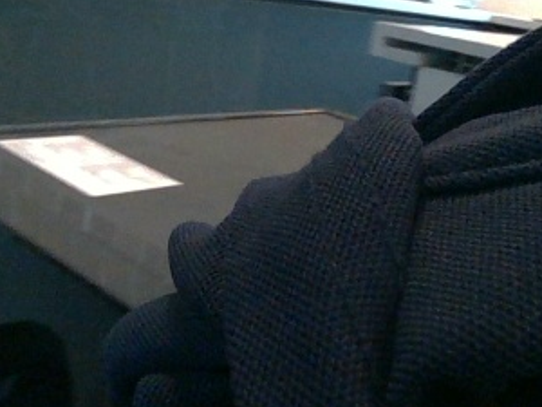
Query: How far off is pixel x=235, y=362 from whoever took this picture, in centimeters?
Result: Approximately 6.8 cm.
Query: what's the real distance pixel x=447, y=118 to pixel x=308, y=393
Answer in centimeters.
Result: Close to 5.0 cm.
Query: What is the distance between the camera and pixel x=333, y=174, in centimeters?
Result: Estimated at 7.9 cm.
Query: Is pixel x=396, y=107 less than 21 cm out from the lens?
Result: Yes.
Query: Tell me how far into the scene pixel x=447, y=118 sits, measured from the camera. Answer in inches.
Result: 3.9 in, roughly.
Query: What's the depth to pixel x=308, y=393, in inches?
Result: I'd say 2.6 in.
